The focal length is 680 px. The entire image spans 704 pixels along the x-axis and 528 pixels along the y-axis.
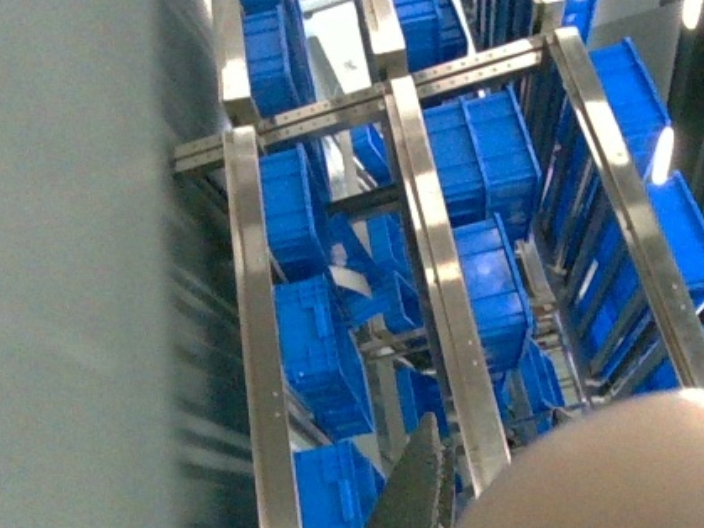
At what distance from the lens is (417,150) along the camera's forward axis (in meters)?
2.00

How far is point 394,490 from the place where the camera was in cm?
9.3

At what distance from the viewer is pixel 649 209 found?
1.75m

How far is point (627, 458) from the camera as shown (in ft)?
0.23

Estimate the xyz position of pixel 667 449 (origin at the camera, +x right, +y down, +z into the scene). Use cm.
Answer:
(3.4, 2.0, 6.8)

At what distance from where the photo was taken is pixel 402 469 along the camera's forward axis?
0.10m

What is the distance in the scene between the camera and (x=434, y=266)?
1.81m

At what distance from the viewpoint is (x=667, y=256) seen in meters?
1.68

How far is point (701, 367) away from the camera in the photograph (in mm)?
1550

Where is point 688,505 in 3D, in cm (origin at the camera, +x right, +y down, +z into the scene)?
(3.3, 2.4, 6.3)

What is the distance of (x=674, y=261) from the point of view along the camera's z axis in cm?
167.7

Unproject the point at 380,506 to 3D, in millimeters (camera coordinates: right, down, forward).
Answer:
(4, 33, 91)
